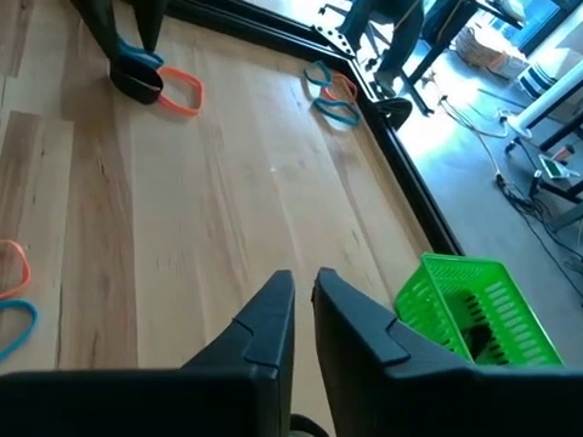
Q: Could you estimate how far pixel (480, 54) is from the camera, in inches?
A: 164.0 inches.
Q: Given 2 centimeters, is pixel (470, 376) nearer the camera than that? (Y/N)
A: N.
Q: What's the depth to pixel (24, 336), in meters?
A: 0.204 meters.
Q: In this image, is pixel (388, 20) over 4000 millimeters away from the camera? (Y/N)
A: N.
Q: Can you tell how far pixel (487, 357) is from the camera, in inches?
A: 14.5 inches.
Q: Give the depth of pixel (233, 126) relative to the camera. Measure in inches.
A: 15.9 inches.
